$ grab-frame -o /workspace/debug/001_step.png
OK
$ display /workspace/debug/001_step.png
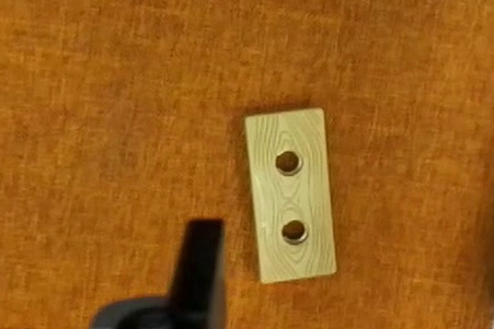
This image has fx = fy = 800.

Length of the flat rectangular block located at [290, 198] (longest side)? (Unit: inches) 3.6in
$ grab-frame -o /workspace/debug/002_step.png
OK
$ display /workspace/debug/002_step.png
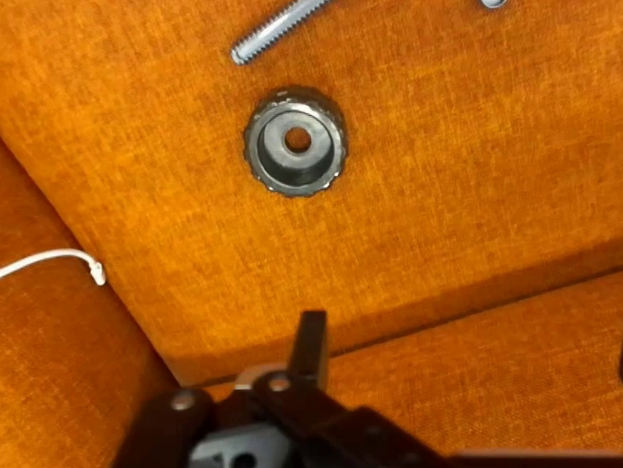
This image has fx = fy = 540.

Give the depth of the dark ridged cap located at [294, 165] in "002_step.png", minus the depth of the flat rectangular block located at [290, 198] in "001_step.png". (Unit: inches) -3.3in
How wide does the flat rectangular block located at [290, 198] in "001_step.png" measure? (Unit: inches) 1.6in
